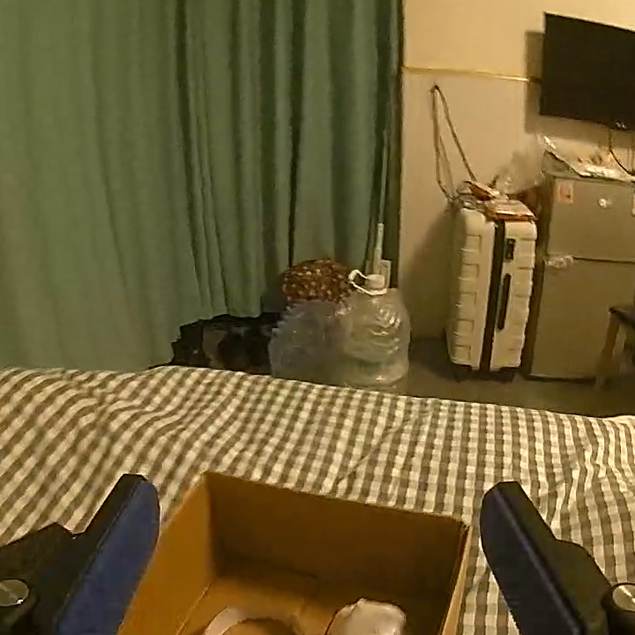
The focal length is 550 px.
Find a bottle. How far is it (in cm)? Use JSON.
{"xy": [373, 344], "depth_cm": 173.2}
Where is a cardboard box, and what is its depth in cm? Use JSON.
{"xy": [275, 551], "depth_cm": 44.4}
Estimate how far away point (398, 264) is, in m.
2.289
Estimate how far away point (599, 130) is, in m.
1.892
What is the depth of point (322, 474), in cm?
53.3
